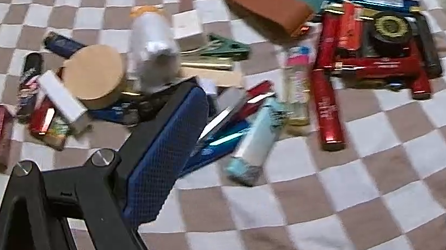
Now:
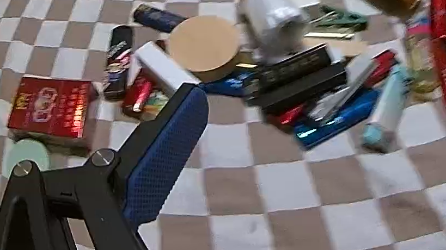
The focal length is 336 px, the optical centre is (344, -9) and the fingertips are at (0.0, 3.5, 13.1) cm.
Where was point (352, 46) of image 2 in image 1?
[228, 77]
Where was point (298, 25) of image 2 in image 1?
[170, 58]
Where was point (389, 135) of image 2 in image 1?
[255, 169]
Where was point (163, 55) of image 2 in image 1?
[59, 83]
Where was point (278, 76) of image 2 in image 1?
[152, 106]
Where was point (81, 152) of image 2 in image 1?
[1, 168]
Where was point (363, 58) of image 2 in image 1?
[236, 90]
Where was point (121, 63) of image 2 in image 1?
[30, 88]
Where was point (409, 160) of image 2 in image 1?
[273, 195]
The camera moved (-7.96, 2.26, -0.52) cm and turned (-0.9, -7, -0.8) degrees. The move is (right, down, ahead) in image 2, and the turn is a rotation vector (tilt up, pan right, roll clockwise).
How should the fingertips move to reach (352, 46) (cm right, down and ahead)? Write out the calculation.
Same point in image 1: (228, 77)
Lens distortion: too large to triangulate
Depth: about 30.8 cm
Right of the camera = (x - centre x) * depth / focal length = (352 - 344) * 30.8 / 336 = 0.7 cm
Down from the camera = (y - centre y) * depth / focal length = (46 - (-9)) * 30.8 / 336 = 5.0 cm
Offset = (right, down, depth) - fingertips = (0.7, 5.0, 30.8) - (0.0, 3.5, 13.1) = (0.7, 1.5, 17.7) cm
Between the fingers? no
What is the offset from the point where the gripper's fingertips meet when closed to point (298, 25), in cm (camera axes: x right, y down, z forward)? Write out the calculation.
Same point in image 1: (170, 58)
Lens distortion: too large to triangulate
Depth: about 27.6 cm
Right of the camera = (x - centre x) * depth / focal length = (298 - 344) * 27.6 / 336 = -3.8 cm
Down from the camera = (y - centre y) * depth / focal length = (25 - (-9)) * 27.6 / 336 = 2.8 cm
Offset = (right, down, depth) - fingertips = (-3.8, 2.8, 27.6) - (0.0, 3.5, 13.1) = (-3.8, -0.7, 14.5) cm
Between the fingers? no
